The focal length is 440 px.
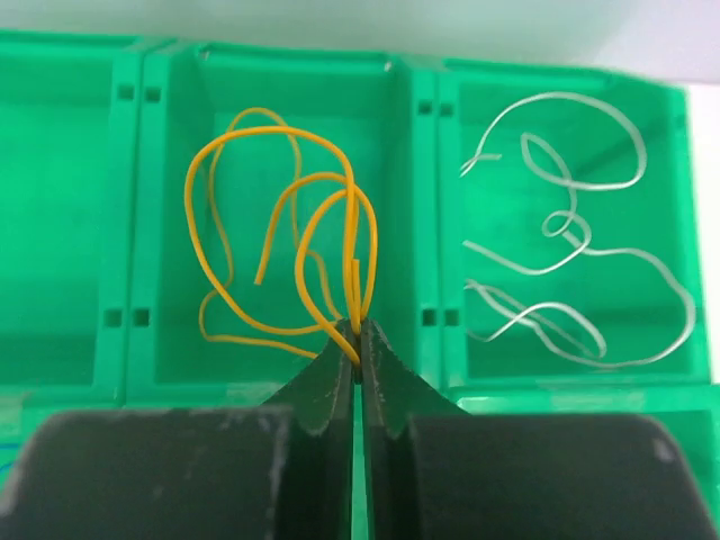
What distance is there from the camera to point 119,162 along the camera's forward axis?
6.63 inches

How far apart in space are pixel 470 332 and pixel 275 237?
0.404 feet

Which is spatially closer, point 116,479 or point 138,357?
point 116,479

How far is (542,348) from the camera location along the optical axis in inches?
9.86

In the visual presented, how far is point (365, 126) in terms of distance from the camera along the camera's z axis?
0.255 meters

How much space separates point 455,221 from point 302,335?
108 millimetres

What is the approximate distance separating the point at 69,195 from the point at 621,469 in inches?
10.96

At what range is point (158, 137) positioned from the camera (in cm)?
17.3

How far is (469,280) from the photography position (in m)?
0.254

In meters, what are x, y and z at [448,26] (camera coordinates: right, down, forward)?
(0.047, -0.134, 0.234)

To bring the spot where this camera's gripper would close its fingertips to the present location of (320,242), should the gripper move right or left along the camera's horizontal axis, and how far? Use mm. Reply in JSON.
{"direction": "left", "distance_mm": 22}

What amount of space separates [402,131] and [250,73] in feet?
0.278

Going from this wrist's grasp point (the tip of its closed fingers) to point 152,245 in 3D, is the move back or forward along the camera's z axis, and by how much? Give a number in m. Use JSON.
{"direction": "forward", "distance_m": 0.019}

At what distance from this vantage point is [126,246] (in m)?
0.165

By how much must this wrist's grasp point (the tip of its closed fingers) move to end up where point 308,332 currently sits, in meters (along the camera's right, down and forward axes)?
(-0.027, 0.013, 0.091)

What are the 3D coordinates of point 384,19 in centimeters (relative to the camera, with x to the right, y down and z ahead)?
(1.2, -13.5, 22.9)

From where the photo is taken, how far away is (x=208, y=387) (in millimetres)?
163

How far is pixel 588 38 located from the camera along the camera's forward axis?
0.247m

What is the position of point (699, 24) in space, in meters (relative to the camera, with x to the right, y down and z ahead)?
(0.186, -0.139, 0.240)

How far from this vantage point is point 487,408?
6.59 inches

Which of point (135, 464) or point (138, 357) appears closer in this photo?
point (135, 464)

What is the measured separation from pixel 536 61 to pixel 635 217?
0.374ft

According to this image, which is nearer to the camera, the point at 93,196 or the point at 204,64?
the point at 204,64

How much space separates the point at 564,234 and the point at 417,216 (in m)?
0.129

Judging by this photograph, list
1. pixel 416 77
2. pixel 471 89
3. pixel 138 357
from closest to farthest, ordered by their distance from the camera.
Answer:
pixel 138 357, pixel 416 77, pixel 471 89

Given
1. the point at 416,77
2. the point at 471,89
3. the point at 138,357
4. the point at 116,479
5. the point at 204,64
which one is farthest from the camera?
the point at 471,89

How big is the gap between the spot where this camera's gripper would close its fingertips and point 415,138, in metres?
0.088
